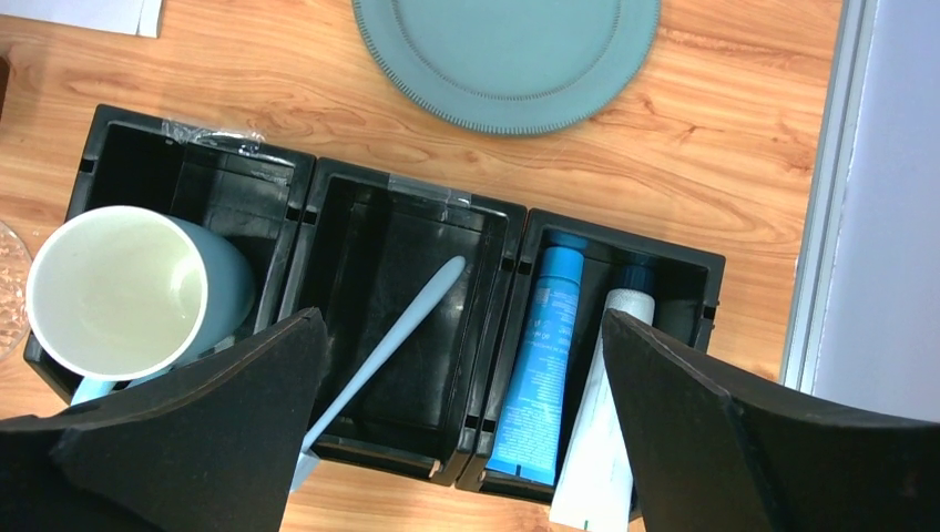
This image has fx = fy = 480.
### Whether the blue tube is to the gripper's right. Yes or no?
yes

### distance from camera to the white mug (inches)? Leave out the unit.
9.8

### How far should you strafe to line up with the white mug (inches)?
left 6.5

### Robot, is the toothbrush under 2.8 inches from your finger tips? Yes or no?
no

